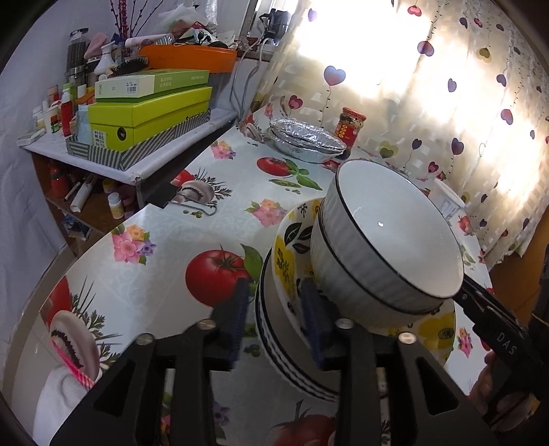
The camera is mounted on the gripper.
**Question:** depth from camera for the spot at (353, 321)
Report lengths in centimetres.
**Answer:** Somewhere near 7.6 centimetres.

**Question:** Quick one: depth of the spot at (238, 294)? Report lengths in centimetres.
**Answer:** 9.9 centimetres.

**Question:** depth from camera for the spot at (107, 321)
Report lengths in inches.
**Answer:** About 4.8 inches.

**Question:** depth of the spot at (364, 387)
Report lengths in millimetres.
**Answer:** The camera is 45 millimetres from the spot at (364, 387).

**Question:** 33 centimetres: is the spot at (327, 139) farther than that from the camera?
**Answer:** yes

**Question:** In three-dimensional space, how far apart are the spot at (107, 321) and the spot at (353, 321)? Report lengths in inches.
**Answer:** 7.1 inches

